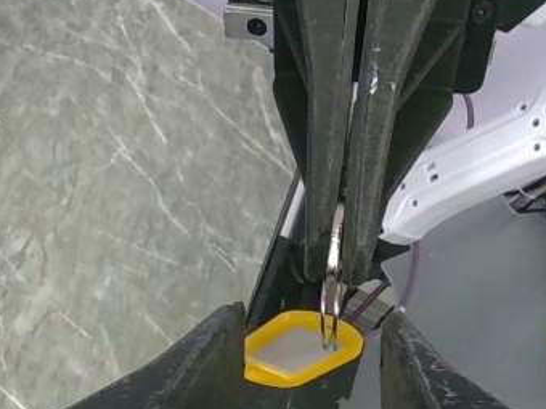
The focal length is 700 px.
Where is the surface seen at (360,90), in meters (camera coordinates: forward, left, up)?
(0.147, -0.019, 0.024)

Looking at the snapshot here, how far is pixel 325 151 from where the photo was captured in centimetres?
14.6

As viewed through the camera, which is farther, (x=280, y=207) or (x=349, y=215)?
(x=280, y=207)

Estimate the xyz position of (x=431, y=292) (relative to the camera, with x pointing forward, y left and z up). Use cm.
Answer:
(78.4, -18.4, -10.2)

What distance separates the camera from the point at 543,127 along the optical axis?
1.615 ft

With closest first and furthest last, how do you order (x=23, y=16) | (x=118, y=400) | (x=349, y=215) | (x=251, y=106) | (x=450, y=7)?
(x=118, y=400), (x=349, y=215), (x=450, y=7), (x=23, y=16), (x=251, y=106)

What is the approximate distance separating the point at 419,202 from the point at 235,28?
384 millimetres

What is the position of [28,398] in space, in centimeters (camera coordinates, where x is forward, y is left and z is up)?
(55.7, 19.1, -15.3)

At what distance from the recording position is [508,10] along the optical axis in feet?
0.91

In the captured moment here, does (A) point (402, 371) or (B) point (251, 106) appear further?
(B) point (251, 106)

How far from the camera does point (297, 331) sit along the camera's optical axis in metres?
0.16

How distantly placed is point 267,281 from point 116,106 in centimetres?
23.0

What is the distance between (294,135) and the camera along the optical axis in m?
0.18

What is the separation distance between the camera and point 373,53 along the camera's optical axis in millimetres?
145

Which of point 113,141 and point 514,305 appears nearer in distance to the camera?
point 113,141

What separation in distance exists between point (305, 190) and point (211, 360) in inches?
2.06

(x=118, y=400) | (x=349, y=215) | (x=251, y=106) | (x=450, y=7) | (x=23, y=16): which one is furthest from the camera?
(x=251, y=106)

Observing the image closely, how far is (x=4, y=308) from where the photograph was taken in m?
0.58

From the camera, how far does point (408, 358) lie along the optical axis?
10.8 centimetres

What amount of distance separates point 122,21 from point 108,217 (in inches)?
9.20

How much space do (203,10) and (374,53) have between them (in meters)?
0.71

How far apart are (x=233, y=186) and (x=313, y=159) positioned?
0.59m

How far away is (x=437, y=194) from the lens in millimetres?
557
